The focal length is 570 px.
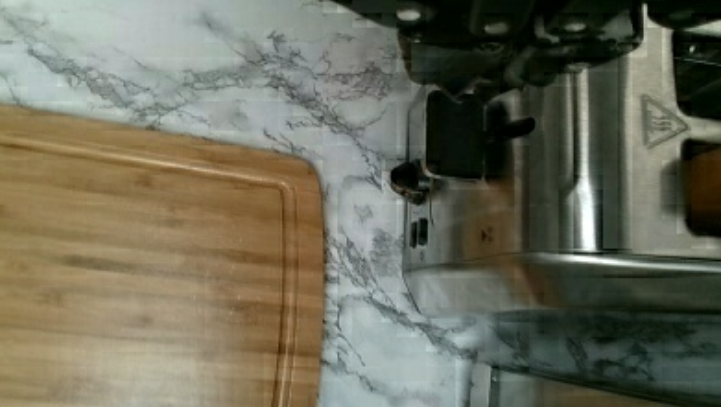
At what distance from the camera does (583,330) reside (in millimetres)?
414

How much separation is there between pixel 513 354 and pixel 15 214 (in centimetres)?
32.6

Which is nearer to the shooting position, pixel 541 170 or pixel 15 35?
pixel 541 170

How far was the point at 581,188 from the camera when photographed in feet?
0.74

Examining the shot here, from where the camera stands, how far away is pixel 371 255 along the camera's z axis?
0.39 metres

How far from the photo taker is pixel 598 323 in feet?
1.37

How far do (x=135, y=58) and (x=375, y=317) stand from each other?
0.764 feet

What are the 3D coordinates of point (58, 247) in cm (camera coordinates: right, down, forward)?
(-17.2, 2.5, 32.8)

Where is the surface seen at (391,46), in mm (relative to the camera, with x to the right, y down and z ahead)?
(23, -115, 415)

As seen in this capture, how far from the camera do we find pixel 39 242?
32.6cm

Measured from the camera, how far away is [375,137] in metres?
0.40

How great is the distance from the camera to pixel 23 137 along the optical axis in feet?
1.10

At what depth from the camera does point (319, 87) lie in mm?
398

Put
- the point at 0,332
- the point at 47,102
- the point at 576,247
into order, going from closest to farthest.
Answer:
1. the point at 576,247
2. the point at 0,332
3. the point at 47,102

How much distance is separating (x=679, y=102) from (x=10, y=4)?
386mm

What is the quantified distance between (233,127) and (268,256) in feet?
0.30

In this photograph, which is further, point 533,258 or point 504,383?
point 504,383

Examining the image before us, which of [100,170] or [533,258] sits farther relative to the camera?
[100,170]

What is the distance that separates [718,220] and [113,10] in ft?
1.21

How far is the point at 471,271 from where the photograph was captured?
10.64 inches

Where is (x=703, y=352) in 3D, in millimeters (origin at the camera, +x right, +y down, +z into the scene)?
(263, 115, 435)

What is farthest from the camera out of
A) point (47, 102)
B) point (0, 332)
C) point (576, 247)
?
point (47, 102)

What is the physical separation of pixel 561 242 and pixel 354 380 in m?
0.19
